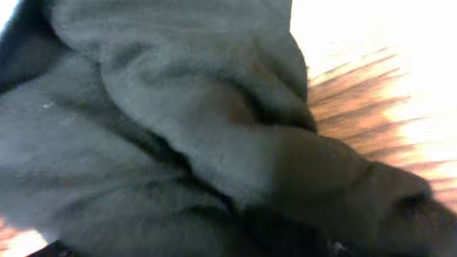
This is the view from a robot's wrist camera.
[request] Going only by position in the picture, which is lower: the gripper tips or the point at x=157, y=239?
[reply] the point at x=157, y=239
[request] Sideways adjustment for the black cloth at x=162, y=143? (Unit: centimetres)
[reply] 3.0 to the left
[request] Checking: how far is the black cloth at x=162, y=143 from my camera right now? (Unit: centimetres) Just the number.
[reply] 10.8
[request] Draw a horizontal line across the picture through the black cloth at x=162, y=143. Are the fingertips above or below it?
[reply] below
